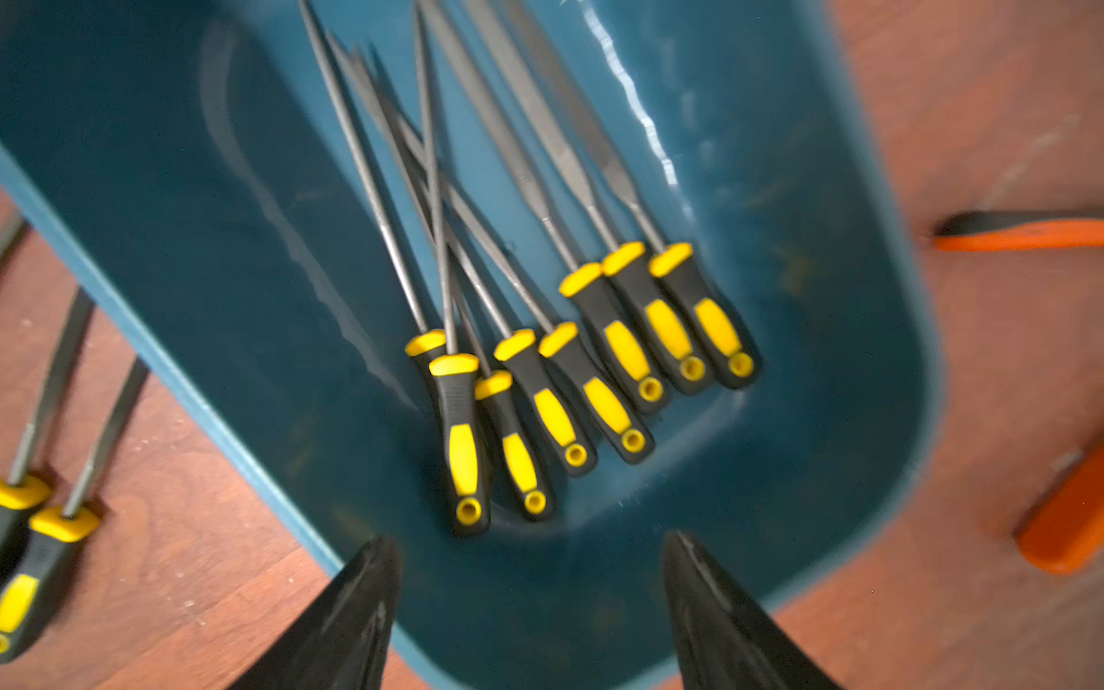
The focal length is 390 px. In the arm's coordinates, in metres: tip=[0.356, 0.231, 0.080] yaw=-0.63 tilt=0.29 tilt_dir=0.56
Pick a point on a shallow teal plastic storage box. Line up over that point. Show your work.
Shallow teal plastic storage box: at (239, 307)
Spot straight below the gripper: (524, 452)
Gap right in the picture ≈ -0.079 m
Gap up in the picture ≈ 0.055 m
Picture right, in the arm's axes = (cos(yaw), sin(yaw)) = (cos(-0.63), sin(-0.63)) = (0.808, -0.589)
Picture up, in the arm's axes = (-sin(yaw), cos(yaw)) = (0.589, 0.808)
Move = gap right × picture right + gap up × picture up = -0.079 × (0.808, -0.589) + 0.055 × (0.589, 0.808) = (-0.031, 0.091) m
Target = tip + move = (0.356, 0.231) + (-0.031, 0.091) = (0.325, 0.322) m
Distance to move = √((-0.031)² + 0.091²) = 0.096 m
Lined up before moving (within 0.02 m)? 0.096 ≥ 0.02, so no
